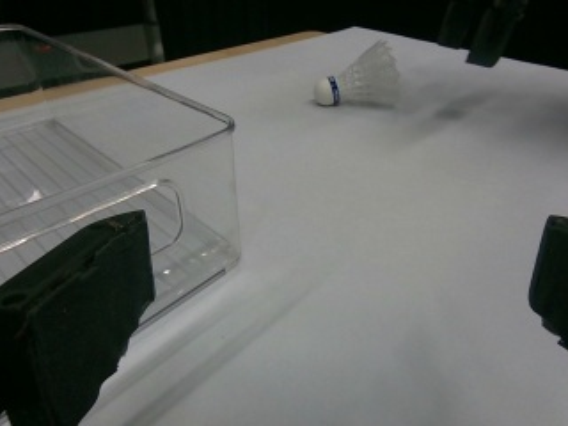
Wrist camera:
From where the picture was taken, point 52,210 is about 12 centimeters away.
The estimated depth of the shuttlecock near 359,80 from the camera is 38 centimeters.
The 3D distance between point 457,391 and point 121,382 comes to 13 centimeters.
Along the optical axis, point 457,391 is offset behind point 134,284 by 7 centimeters.
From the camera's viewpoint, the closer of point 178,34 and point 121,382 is point 121,382.
